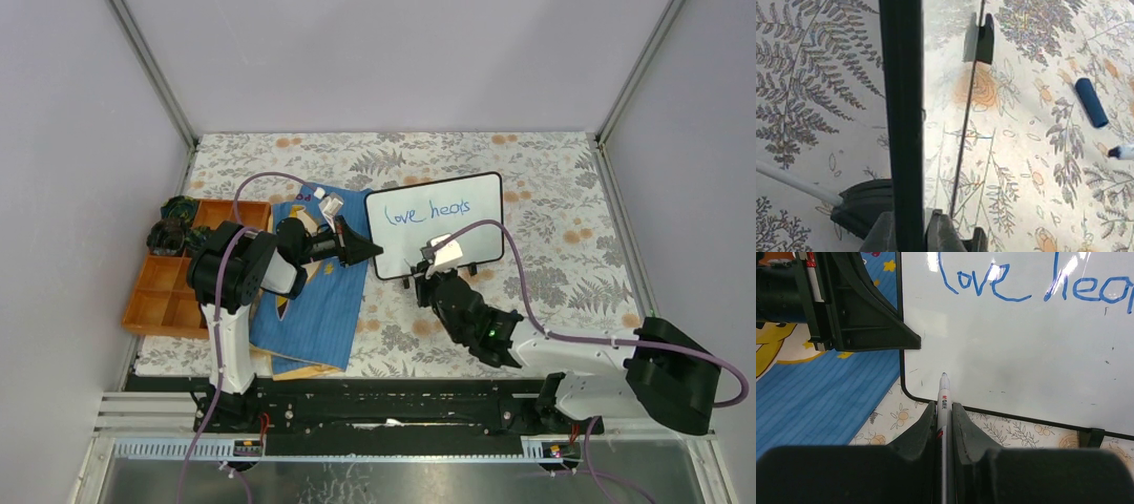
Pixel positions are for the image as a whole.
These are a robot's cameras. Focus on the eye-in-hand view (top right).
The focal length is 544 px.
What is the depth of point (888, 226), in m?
0.127
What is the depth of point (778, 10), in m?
0.279
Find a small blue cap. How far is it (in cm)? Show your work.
Pixel: (1093, 102)
Opposite edges: (1078, 78), (1103, 126)
Size in pixels = √((1103 - 1078)² + (126 - 78)²) = 54 px
Real size ≈ 4.5 cm
Depth = focal length × real size / size in pixels = 544 × 4.5 / 54 = 45.3 cm
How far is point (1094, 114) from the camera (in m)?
0.429
